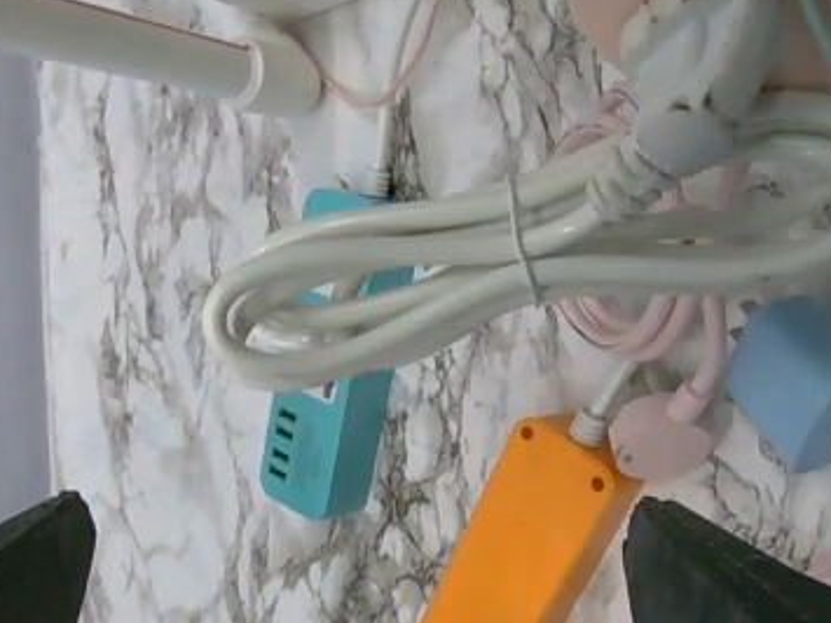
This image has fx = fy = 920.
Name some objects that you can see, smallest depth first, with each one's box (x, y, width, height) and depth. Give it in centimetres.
- coiled pink cable: [557, 87, 187, 276]; 34.8 cm
- teal power strip: [260, 190, 152, 330]; 44.9 cm

